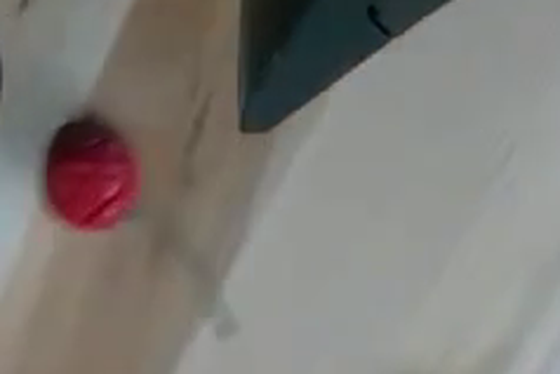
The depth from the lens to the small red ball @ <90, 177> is 0.149 metres.
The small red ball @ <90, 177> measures 0.019 metres across.
